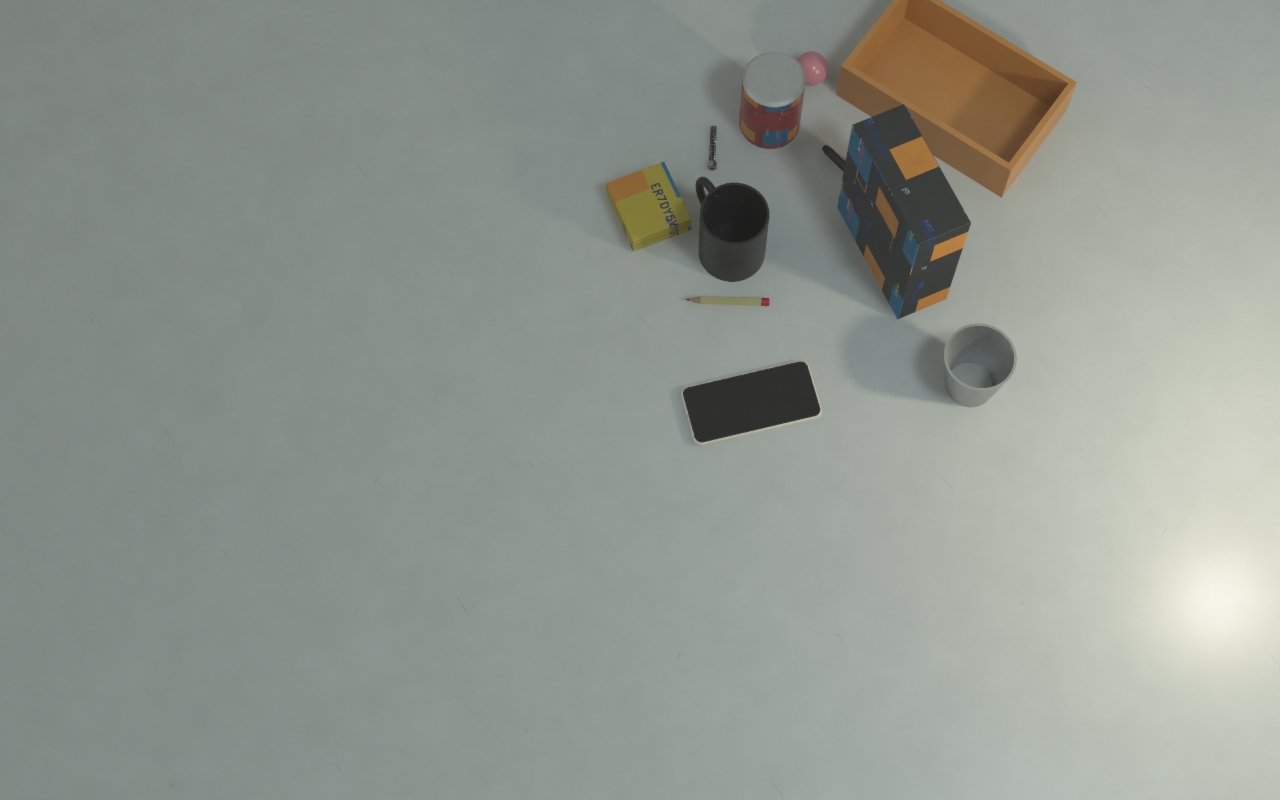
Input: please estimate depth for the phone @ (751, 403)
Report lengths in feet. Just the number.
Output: 7.4
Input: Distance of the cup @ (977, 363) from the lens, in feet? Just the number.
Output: 7.5
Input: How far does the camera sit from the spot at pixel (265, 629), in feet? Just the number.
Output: 7.2
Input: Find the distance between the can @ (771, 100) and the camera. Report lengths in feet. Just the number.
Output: 7.5
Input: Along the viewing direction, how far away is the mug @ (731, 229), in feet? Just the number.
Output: 7.7
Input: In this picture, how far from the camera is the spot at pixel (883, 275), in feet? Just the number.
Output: 7.5
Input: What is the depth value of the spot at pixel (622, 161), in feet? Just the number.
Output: 7.8
